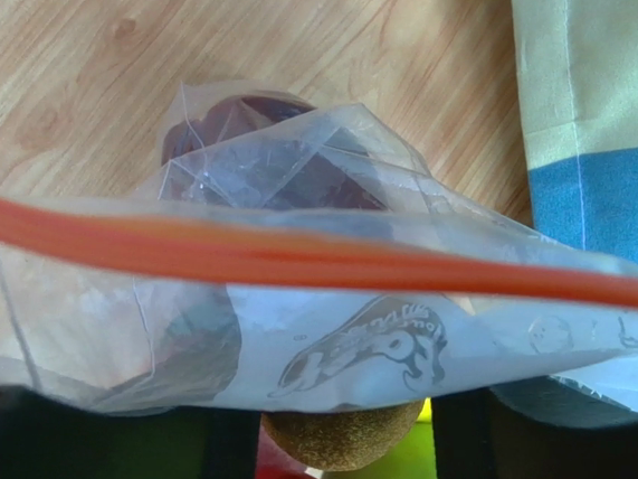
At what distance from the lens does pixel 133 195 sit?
0.201m

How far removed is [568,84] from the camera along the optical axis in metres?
0.183

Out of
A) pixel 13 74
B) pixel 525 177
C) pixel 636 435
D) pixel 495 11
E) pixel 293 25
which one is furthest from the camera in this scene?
pixel 525 177

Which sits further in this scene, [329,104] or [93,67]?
[329,104]

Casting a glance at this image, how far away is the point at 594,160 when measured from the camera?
0.192m

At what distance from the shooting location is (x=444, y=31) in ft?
0.729

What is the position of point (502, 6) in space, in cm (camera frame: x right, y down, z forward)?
(8.9, -11.3, 22.8)

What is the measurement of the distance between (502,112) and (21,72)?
21.0 centimetres

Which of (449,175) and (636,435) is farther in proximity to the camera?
(449,175)

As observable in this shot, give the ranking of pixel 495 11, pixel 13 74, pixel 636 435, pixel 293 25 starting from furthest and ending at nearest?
pixel 495 11 → pixel 293 25 → pixel 13 74 → pixel 636 435

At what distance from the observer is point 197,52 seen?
196 millimetres

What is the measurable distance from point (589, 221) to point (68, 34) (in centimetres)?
22.0

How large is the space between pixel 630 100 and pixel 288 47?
0.137 metres

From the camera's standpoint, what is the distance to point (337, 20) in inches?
8.18

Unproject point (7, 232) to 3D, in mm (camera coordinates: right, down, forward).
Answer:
(-115, -3, 186)

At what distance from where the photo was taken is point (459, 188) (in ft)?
0.801

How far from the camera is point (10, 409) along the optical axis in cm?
3.5

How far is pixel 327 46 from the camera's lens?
209 millimetres

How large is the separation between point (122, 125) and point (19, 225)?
5.2 cm

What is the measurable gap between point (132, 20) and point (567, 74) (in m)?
0.168

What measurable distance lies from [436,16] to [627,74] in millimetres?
89

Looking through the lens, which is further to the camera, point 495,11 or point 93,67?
point 495,11

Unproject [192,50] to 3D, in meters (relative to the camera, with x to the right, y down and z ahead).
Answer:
(-0.050, -0.075, 0.195)
